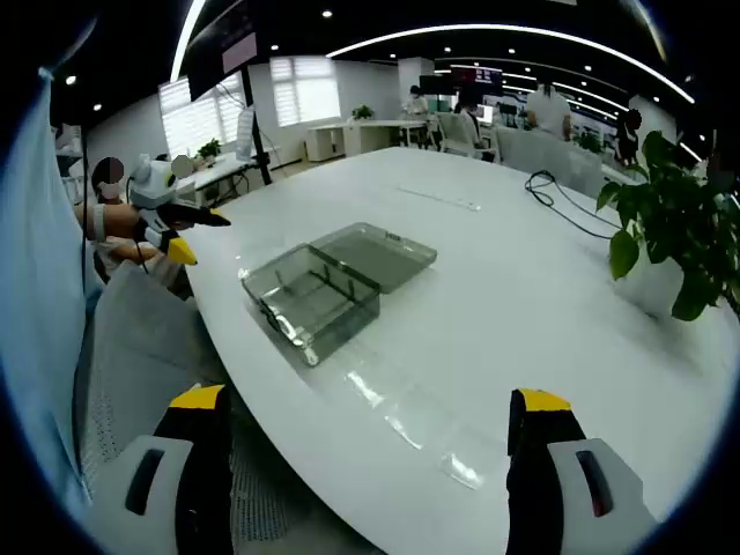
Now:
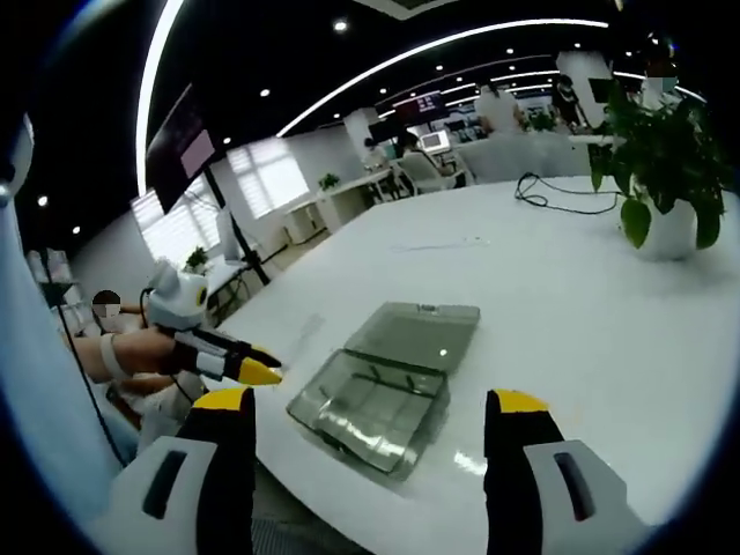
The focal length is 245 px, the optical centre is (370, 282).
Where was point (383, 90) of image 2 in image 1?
[447, 49]
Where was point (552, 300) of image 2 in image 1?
[508, 275]
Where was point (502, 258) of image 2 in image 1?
[482, 226]
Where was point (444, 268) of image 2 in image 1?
[427, 215]
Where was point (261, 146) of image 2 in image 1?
[307, 61]
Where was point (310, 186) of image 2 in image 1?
[343, 112]
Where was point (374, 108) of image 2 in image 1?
[432, 61]
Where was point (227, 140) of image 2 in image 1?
[274, 47]
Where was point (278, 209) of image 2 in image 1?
[303, 123]
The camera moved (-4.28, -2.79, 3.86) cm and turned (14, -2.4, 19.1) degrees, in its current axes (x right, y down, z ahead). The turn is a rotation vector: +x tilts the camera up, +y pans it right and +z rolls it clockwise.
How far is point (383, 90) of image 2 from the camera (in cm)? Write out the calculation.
Same point in image 1: (447, 49)
Lens distortion: too large to triangulate
Depth by eye ≈ 413.9 cm
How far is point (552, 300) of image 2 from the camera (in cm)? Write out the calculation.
Same point in image 1: (508, 275)
Lens distortion: too large to triangulate
Depth by eye ≈ 28.7 cm
